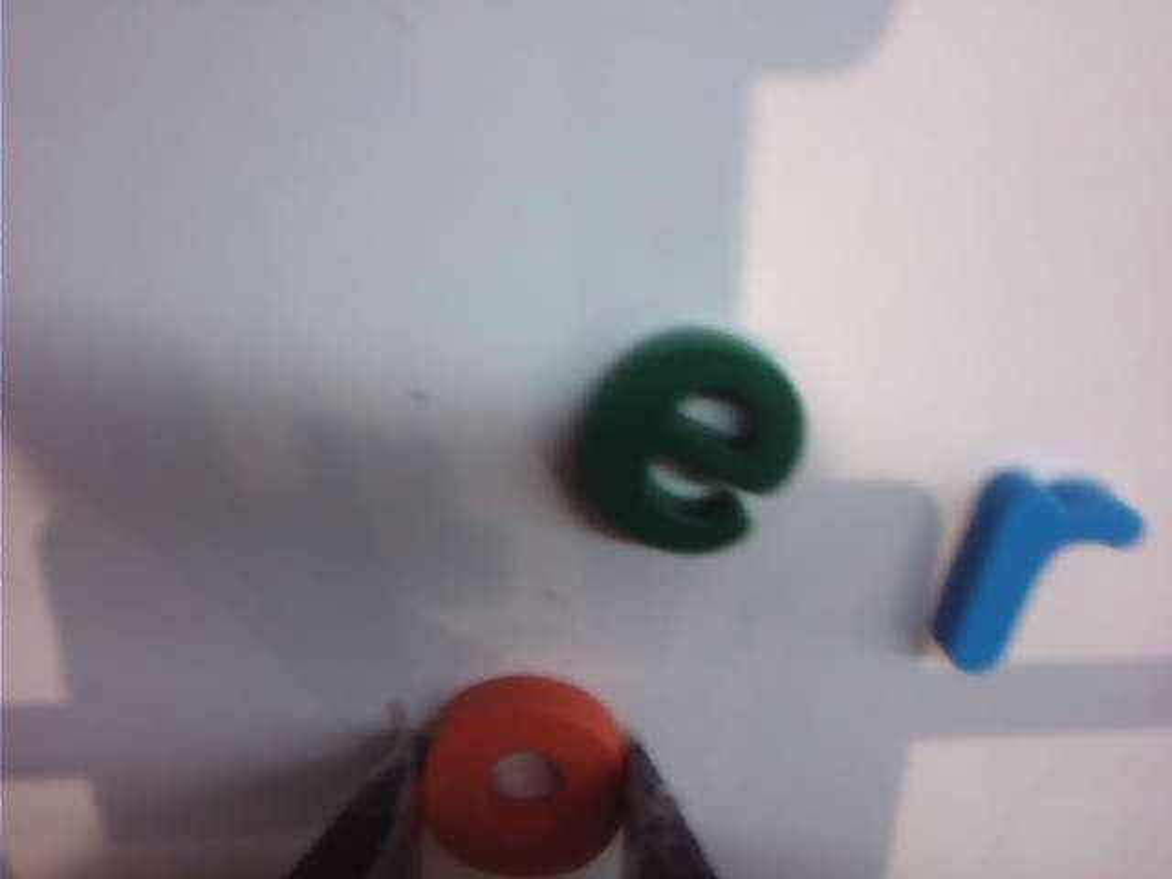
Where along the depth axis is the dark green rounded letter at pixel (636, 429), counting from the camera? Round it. About 3 inches.
